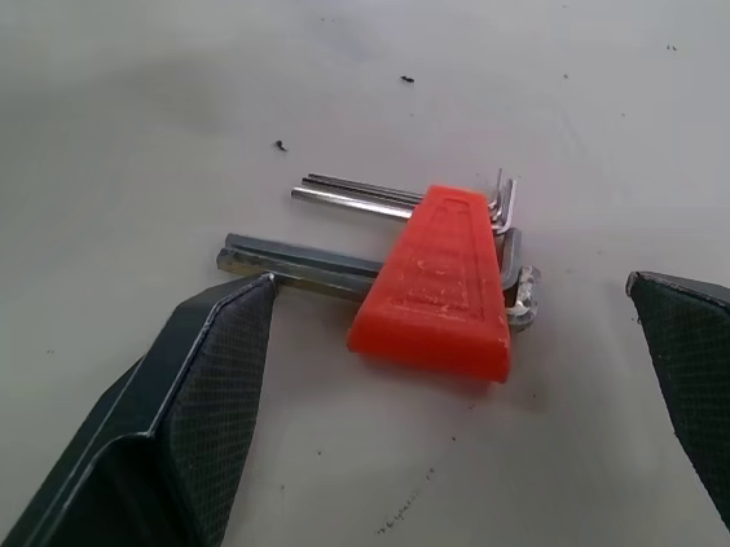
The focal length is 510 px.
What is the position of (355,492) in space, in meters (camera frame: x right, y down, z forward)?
(-0.002, 0.037, 0.087)

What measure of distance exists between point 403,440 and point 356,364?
0.017 metres

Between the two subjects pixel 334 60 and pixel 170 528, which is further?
pixel 334 60

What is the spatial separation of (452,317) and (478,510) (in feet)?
0.107

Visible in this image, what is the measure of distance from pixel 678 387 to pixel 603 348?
0.023 m

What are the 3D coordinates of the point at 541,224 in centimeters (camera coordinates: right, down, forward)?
(4.4, -1.2, 12.5)

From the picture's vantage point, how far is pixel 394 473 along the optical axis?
89 mm

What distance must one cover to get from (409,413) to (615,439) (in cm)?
3.8

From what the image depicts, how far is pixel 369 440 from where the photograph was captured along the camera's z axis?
0.092 meters

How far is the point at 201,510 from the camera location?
0.215 ft

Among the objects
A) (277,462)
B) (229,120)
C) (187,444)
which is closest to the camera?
(187,444)

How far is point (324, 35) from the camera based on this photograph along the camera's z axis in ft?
0.569

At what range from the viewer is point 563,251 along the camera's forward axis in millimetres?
120

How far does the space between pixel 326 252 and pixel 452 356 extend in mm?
40

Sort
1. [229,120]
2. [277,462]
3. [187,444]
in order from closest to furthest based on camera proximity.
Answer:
[187,444] < [277,462] < [229,120]

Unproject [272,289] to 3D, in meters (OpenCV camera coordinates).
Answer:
(-0.019, 0.003, 0.106)

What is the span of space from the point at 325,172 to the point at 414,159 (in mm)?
25

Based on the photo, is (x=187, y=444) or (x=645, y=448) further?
(x=645, y=448)

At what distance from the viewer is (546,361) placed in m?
0.103

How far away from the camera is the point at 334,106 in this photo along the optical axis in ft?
0.493

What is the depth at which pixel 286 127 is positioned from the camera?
0.143 metres

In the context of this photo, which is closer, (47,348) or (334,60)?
(47,348)

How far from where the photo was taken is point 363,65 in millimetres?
164
